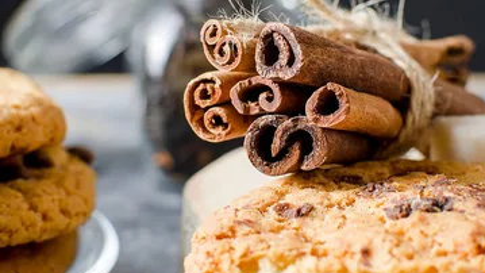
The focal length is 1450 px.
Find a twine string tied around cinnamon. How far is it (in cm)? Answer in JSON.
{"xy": [387, 47], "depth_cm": 34.3}
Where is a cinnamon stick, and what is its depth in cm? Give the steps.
Position in the image: (326, 62)
Opposite edges: (257, 45), (408, 85)
Size in pixels = sqrt((408 - 257)^2 + (85 - 45)^2) = 156 px
Real size ≈ 3.3 cm
Distance from the camera = focal length * real size / size in pixels = 1450 * 3.3 / 156 = 30.7 cm
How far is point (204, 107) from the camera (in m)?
0.308
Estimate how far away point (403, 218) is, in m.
0.282
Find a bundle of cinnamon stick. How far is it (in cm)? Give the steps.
Position in the image: (314, 92)
Opposite edges: (184, 97), (484, 100)
Size in pixels = sqrt((484 - 184)^2 + (100 - 97)^2) = 300 px
Real size ≈ 6.3 cm
Distance from the camera = focal length * real size / size in pixels = 1450 * 6.3 / 300 = 30.4 cm
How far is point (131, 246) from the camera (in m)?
0.404
